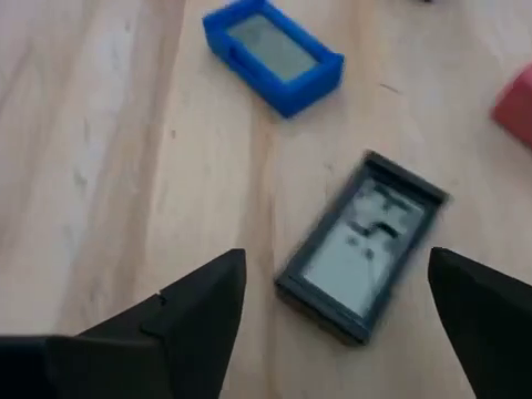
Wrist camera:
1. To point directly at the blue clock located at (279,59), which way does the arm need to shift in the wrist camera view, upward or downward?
up
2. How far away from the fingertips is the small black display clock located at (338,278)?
0.9 cm
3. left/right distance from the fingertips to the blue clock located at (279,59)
2.0 cm to the left
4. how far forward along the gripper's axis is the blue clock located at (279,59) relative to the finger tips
7.6 cm
